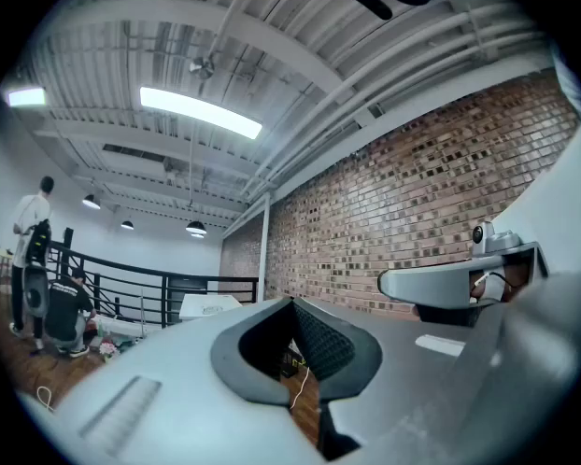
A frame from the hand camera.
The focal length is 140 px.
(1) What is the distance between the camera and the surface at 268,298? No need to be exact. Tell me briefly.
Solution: I'd estimate 2.3 metres.
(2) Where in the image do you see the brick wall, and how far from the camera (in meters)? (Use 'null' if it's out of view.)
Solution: 413,207, 0.8 metres
